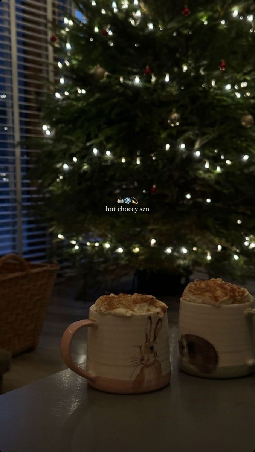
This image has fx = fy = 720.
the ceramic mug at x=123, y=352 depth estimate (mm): 805
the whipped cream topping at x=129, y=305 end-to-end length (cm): 8
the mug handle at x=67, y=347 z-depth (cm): 81
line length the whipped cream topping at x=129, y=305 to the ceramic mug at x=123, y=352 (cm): 5
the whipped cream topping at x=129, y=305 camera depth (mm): 816
